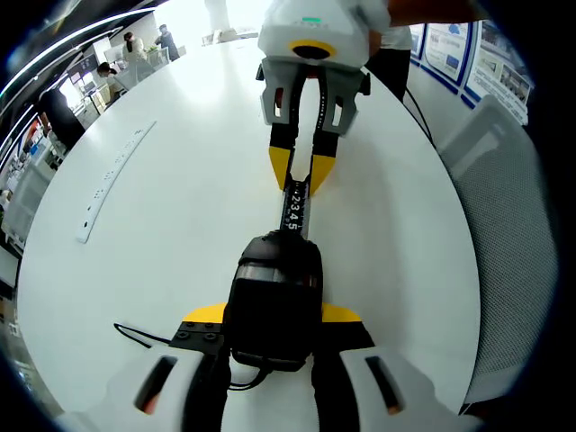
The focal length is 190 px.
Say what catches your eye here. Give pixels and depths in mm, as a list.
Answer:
- tape measure case [273,301]: 74 mm

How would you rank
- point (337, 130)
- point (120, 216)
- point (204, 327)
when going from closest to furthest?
point (204, 327), point (337, 130), point (120, 216)

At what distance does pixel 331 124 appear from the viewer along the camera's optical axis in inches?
5.85

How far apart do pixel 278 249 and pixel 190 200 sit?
0.159m

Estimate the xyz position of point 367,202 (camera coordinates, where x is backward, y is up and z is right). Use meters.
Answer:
(-0.195, 0.019, 0.098)

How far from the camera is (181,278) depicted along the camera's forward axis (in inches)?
6.27

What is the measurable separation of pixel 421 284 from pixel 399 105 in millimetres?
411

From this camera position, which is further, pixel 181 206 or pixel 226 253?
pixel 181 206

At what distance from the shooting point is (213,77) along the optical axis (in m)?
0.438

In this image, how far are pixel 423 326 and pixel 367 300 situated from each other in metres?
0.075

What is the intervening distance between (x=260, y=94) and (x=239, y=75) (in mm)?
188

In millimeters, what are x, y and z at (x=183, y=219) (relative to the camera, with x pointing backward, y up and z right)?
(-192, 0, -106)

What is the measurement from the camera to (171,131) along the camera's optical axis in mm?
287

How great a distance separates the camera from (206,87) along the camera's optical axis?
39.1 centimetres

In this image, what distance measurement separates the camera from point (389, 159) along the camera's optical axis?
22.9 cm

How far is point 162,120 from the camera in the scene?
1.052 ft

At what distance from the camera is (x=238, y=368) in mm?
119

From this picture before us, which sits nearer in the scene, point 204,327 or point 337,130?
point 204,327
